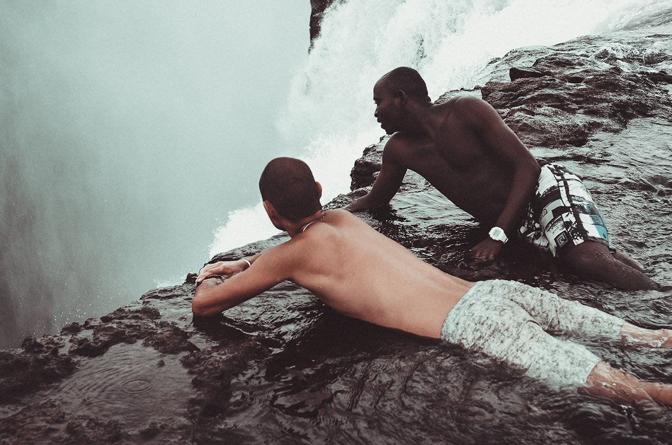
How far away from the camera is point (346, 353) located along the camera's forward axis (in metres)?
2.83

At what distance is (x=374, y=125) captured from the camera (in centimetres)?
1320

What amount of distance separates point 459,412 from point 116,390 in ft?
4.29

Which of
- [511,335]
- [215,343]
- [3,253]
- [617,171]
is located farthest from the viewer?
[3,253]

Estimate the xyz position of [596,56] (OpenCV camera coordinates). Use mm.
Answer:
(2881, -1841, 7493)

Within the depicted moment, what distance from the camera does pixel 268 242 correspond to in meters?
4.35

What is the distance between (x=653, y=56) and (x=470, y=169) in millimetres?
5058

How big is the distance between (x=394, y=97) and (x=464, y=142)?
42 centimetres

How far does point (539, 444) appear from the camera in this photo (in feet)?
7.28

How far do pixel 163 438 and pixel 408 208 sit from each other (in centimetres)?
252

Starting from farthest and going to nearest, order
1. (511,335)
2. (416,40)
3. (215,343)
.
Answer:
(416,40), (215,343), (511,335)

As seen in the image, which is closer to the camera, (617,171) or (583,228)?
(583,228)

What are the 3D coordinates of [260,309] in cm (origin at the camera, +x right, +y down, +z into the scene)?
(-36, 41, 335)

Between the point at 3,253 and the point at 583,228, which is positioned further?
the point at 3,253

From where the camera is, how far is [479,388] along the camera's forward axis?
251 centimetres

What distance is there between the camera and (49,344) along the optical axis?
10.4ft

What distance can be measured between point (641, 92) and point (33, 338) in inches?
219

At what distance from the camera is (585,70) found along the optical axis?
6.91 metres

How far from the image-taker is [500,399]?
2.45m

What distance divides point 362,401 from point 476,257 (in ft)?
4.14

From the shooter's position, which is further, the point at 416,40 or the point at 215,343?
the point at 416,40

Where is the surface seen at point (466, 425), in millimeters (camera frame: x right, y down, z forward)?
(429, 660, 2338)

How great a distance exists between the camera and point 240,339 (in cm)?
305
